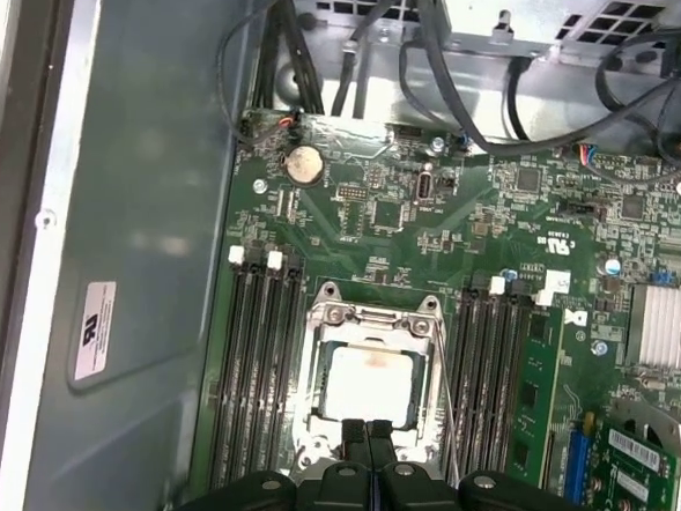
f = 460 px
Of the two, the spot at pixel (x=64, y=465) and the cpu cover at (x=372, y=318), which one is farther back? cpu cover at (x=372, y=318)
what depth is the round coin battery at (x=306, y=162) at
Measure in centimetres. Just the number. 25.0
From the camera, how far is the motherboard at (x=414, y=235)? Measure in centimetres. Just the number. 25.2
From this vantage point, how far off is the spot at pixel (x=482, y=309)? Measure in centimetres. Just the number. 24.5
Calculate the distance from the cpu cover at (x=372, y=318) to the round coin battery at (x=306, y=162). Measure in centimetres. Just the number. 9.1
